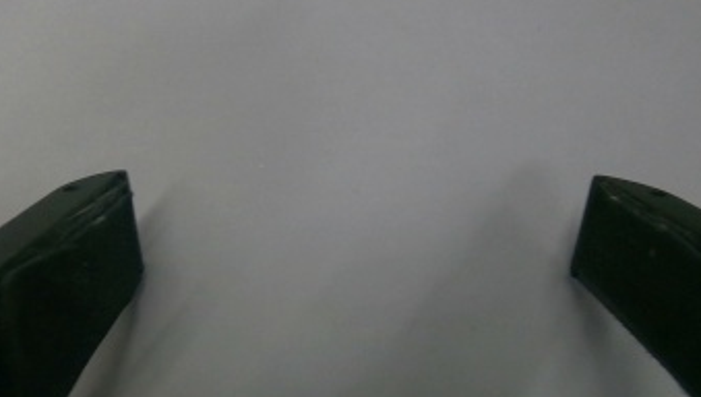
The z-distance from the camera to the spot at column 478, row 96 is 13.7 cm.
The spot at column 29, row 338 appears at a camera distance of 6.0 cm.
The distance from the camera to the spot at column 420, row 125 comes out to 13.1 cm.
